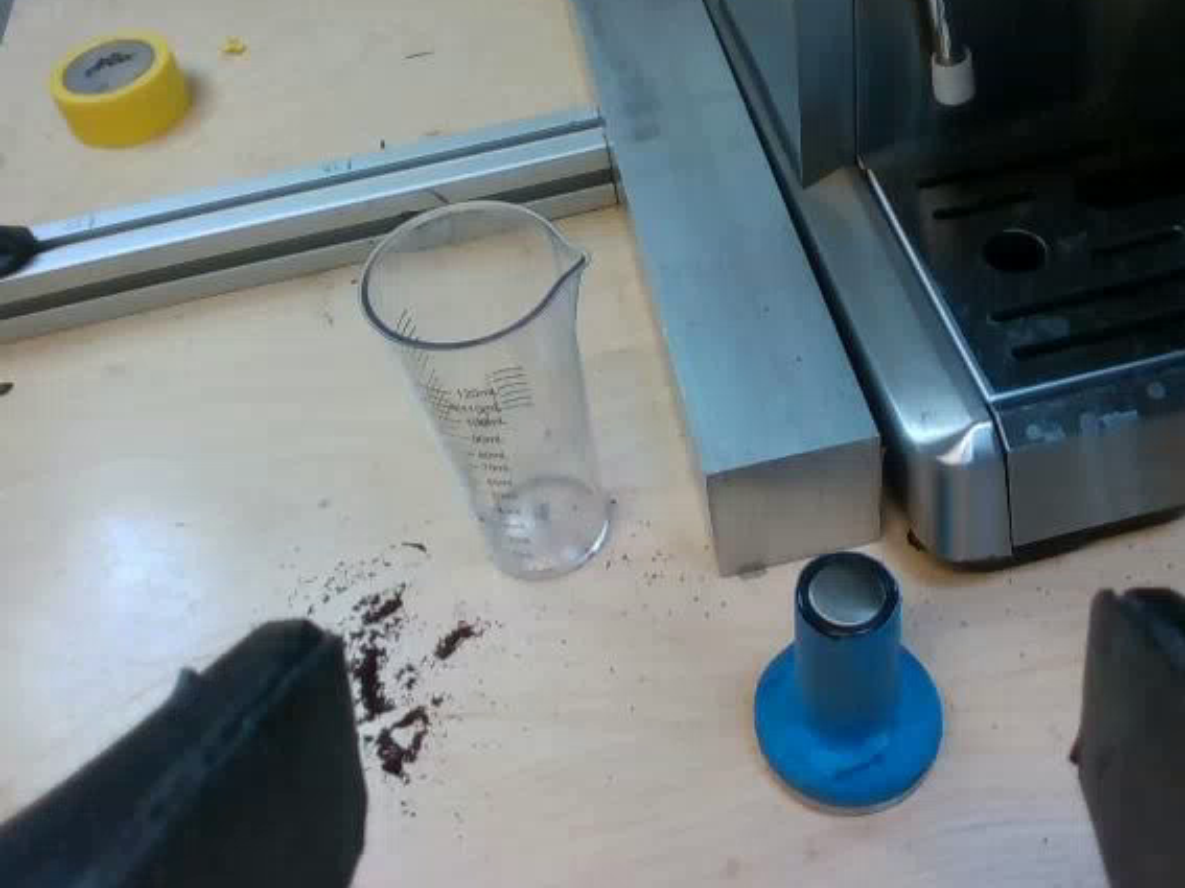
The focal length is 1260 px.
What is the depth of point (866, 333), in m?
0.382
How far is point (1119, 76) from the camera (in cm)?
42.3
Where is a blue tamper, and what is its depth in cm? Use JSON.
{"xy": [849, 690], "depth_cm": 31.3}
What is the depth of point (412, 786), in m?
0.357
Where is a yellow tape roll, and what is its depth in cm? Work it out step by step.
Location: (124, 90)
Edges: (66, 120), (178, 64)
Size in pixels = √((178 - 66)² + (120 - 64)²) = 125 px
Actual size ≈ 5.5 cm
Depth = focal length × actual size / size in pixels = 1260 × 5.5 / 125 = 55.4 cm
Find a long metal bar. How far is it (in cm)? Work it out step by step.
Location: (699, 199)
Edges: (636, 233), (779, 194)
Size in pixels = √((779 - 636)² + (233 - 194)²) = 148 px
Actual size ≈ 5.0 cm
Depth = focal length × actual size / size in pixels = 1260 × 5.0 / 148 = 42.6 cm
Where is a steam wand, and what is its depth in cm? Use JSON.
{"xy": [941, 13], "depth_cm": 37.9}
